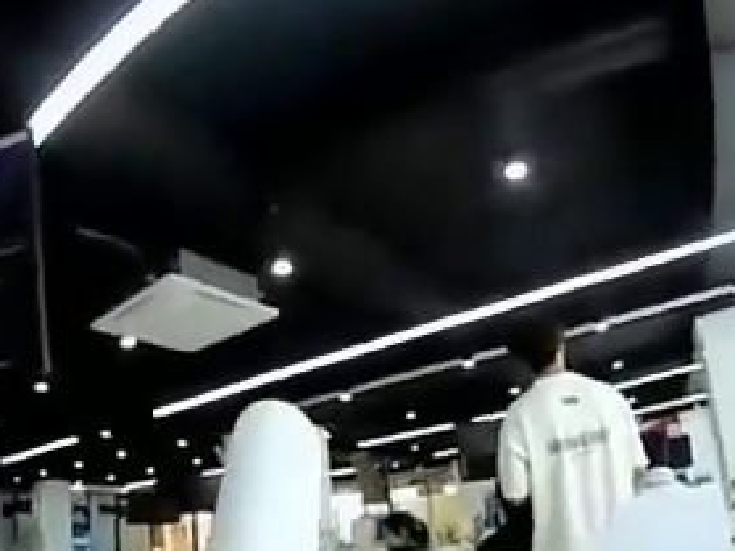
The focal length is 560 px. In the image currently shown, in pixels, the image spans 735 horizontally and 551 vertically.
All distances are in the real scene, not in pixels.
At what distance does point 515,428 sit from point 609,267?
2.616 m

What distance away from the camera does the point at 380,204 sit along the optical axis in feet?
11.130

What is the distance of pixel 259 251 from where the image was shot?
3.597 meters

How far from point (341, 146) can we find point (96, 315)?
6.486ft

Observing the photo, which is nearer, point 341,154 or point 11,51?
point 11,51

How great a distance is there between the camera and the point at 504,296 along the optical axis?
430.2 cm

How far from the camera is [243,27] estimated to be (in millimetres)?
2160

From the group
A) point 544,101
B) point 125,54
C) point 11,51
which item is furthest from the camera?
point 544,101

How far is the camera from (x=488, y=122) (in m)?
2.882

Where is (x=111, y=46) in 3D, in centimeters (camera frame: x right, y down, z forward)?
(-77.4, -80.1, 159.4)

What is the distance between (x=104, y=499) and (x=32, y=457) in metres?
0.863

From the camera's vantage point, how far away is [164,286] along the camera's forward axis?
10.002 feet

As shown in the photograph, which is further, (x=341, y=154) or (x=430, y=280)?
(x=430, y=280)

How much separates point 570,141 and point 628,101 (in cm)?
44.7

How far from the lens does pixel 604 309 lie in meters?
5.052

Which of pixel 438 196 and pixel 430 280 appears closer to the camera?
pixel 438 196

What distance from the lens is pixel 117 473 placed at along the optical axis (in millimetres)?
4749

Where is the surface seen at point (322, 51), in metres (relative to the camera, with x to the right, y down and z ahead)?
(-0.150, -1.012, 2.358)

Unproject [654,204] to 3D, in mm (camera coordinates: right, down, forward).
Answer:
(2053, -598, 3577)

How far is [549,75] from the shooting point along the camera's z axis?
2600 mm

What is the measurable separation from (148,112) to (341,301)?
2312 millimetres

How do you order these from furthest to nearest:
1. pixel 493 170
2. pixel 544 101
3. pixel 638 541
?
pixel 493 170 > pixel 544 101 > pixel 638 541

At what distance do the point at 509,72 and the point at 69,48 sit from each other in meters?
1.998
